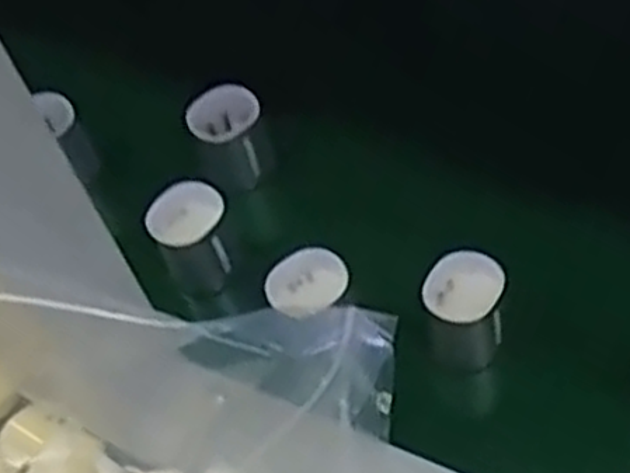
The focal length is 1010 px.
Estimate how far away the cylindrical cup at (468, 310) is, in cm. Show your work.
Edges: (465, 249), (465, 371)
Physical size ~ 4.7 cm
Size in the image = 371 - 249 = 122 px
Depth = focal length * physical size / size in the image = 1010 * 4.7 / 122 = 38.9 cm
